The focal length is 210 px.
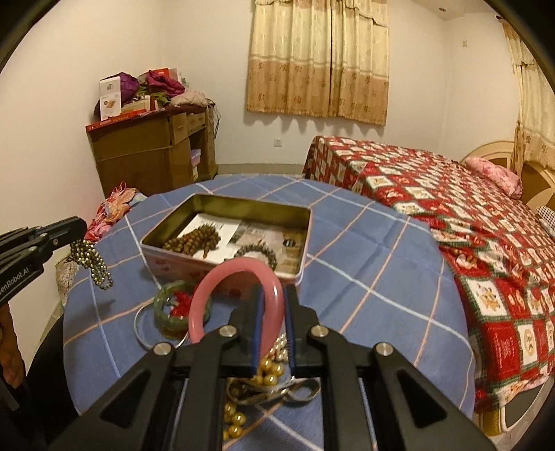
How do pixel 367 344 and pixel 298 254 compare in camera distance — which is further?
pixel 298 254

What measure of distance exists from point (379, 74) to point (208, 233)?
244.6 centimetres

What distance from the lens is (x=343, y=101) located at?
1.722 metres

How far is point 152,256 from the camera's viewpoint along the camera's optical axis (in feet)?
0.742

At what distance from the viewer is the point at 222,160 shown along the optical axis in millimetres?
2201

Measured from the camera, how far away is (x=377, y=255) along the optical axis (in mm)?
285

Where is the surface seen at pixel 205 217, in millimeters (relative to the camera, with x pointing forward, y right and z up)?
(355, -113, 33)

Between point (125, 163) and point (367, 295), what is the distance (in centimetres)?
134.1

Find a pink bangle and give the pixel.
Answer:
(236,277)

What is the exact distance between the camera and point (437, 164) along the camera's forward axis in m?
1.028

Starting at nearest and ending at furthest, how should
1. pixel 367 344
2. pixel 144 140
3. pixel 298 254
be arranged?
pixel 367 344
pixel 298 254
pixel 144 140

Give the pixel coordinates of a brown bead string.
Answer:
[194,239]

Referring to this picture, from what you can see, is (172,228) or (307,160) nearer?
(172,228)

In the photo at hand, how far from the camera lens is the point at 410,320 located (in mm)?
189

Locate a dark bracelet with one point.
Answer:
(259, 248)

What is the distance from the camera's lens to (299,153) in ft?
7.154

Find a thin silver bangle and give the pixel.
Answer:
(140,328)

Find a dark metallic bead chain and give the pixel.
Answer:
[91,261]

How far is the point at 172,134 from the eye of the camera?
96.7 centimetres

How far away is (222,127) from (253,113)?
346 millimetres

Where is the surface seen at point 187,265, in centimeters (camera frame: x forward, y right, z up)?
(21.7, -9.0, -3.2)

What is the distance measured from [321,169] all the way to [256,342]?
1229mm

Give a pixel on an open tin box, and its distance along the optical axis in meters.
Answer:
(221, 201), 0.338 meters
